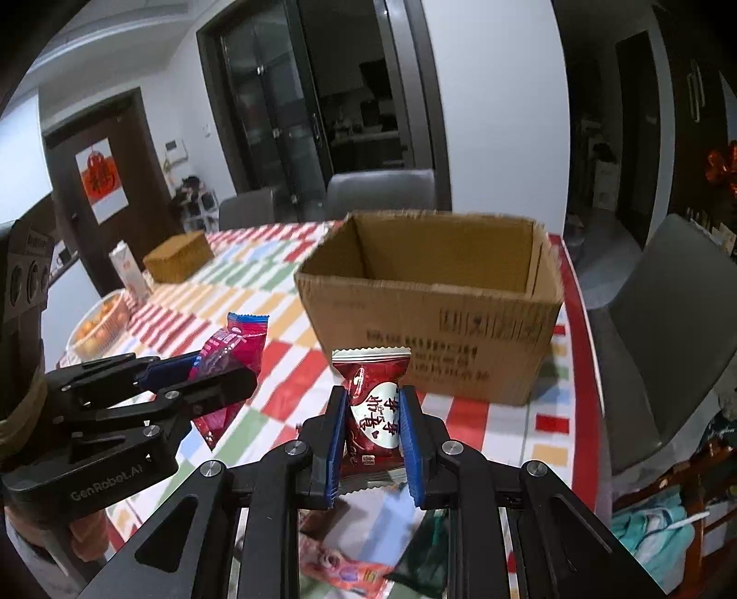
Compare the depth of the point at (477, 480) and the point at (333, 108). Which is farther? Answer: point at (333, 108)
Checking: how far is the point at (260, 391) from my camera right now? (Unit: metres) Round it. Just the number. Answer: 0.3
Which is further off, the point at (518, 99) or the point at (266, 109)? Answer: point at (266, 109)
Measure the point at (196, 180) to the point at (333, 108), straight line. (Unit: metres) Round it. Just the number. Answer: 2.4
